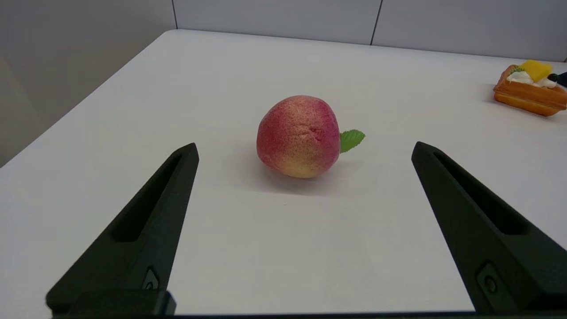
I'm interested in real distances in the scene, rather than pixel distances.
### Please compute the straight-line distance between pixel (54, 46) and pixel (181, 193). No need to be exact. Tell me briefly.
Looks like 763 millimetres.

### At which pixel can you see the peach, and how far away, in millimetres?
(298, 136), 235 millimetres

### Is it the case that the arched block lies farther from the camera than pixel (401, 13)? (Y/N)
I don't see the arched block anywhere in the frame.

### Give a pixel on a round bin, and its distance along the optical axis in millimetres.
I can't see the round bin here.

